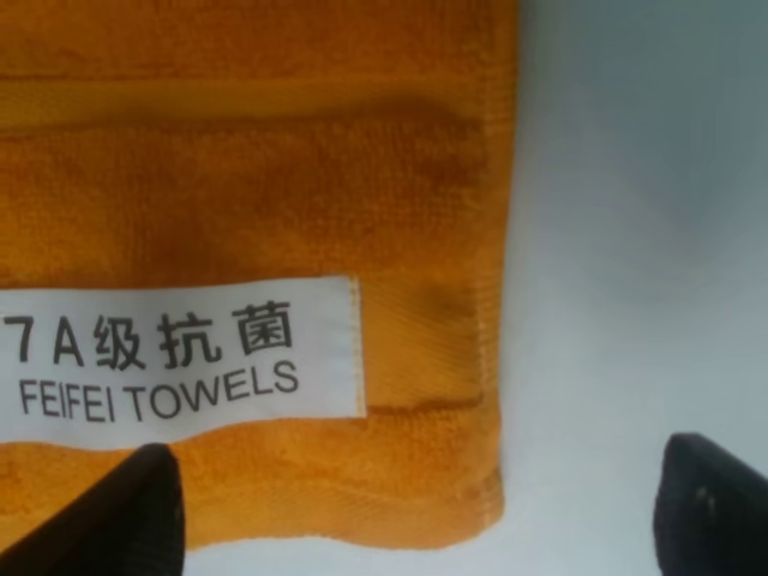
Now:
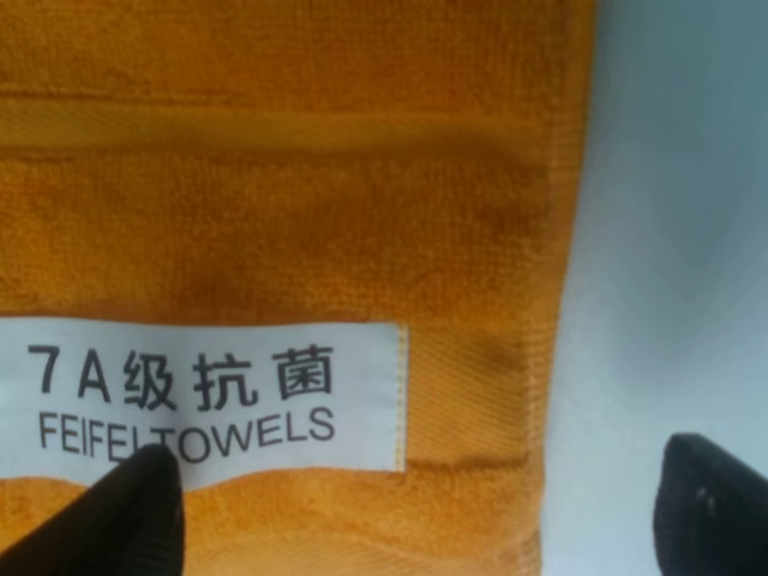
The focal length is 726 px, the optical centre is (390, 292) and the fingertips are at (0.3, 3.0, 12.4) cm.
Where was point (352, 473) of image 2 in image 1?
[318, 422]
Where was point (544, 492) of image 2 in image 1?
[501, 430]
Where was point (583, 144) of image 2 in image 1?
[516, 97]
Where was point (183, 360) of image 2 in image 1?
[147, 322]
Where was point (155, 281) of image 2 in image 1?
[118, 249]
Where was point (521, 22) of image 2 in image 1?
out of view
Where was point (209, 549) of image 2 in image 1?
[190, 502]
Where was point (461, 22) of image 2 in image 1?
out of view
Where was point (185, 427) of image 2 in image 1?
[155, 385]
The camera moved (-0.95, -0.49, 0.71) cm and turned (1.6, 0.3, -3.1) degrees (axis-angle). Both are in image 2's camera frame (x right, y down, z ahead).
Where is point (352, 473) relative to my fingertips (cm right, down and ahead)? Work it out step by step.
Same point in image 1: (318, 422)
Lens distortion: small
Without the rotation = (318, 422) rotated by (-1.6, -0.3, 3.1) degrees = (306, 439)
Disparity in x = 306 - 352 = -46 px
Pixels from centre = 306 - 390 = -84 px
Depth = (focal length * move right - pixels from centre * move ahead) / disparity = (726 * (-0.95) - (-84) * 0.71) / (-46) = (-689.7 - (-59.64)) / (-46) = -630.06 / (-46) = 13.7 cm
Right of the camera = (x - centre x) * depth / focal length = (352 - 390) * 13.7 / 726 = -0.7 cm
Down from the camera = (y - centre y) * depth / focal length = (473 - 292) * 13.7 / 726 = 3.4 cm
Offset = (right, down, depth) - fingertips = (-0.7, 3.4, 13.7) - (0.3, 3.0, 12.4) = (-1.0, 0.4, 1.3) cm
Between the fingers? maybe
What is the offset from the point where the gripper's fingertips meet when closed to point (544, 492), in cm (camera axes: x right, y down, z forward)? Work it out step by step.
Same point in image 1: (501, 430)
Lens distortion: small
Without the rotation = (501, 430) rotated by (-1.6, -0.3, 3.1) degrees = (490, 457)
Disparity in x = 490 - 544 = -54 px
Pixels from centre = 490 - 390 = 100 px
Depth = (focal length * move right - pixels from centre * move ahead) / disparity = (726 * (-0.95) - 100 * 0.71) / (-54) = (-689.7 - 71) / (-54) = -760.7 / (-54) = 14.1 cm
Right of the camera = (x - centre x) * depth / focal length = (544 - 390) * 14.1 / 726 = 3.0 cm
Down from the camera = (y - centre y) * depth / focal length = (492 - 292) * 14.1 / 726 = 3.9 cm
Offset = (right, down, depth) - fingertips = (3.0, 3.9, 14.1) - (0.3, 3.0, 12.4) = (2.7, 0.9, 1.7) cm
Between the fingers? maybe
